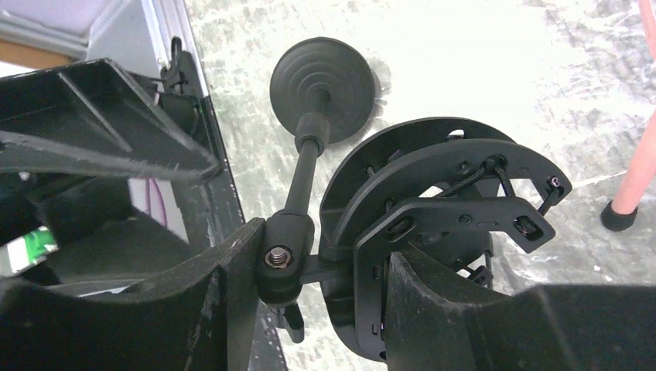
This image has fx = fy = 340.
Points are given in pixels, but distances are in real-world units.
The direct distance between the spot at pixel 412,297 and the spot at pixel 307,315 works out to 0.365 m.
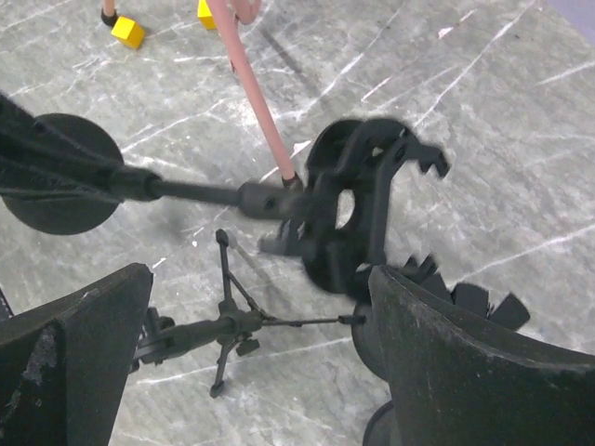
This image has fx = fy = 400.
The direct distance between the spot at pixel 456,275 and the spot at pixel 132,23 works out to 0.472 m.
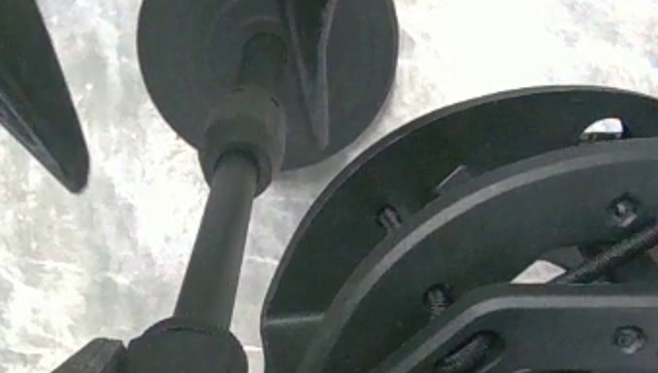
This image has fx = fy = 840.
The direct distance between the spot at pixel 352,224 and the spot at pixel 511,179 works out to 0.030 m.
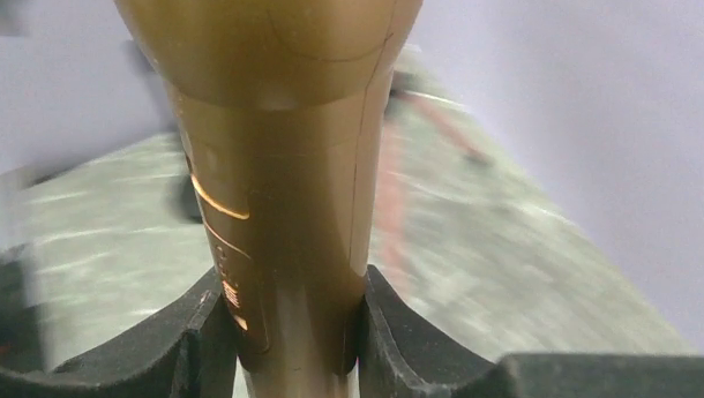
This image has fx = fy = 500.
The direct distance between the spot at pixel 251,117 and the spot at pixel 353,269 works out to 0.046 m.
